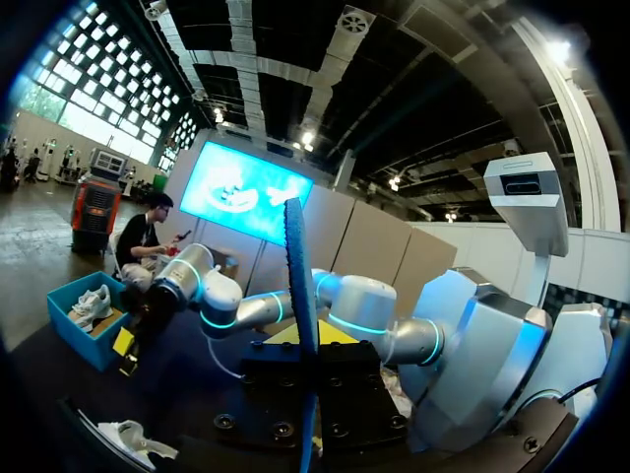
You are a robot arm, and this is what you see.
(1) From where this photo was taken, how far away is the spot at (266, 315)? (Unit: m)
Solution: ~0.546 meters
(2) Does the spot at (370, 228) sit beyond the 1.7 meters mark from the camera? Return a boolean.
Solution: True
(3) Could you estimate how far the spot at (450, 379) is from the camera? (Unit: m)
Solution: ~0.302 meters
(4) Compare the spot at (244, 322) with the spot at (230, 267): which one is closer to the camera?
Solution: The spot at (244, 322)
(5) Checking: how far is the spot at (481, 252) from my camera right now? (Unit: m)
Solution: ~2.041 meters
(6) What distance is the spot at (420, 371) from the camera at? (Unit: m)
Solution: ~0.423 meters
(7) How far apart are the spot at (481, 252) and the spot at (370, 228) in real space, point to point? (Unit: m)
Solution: ~1.587 meters
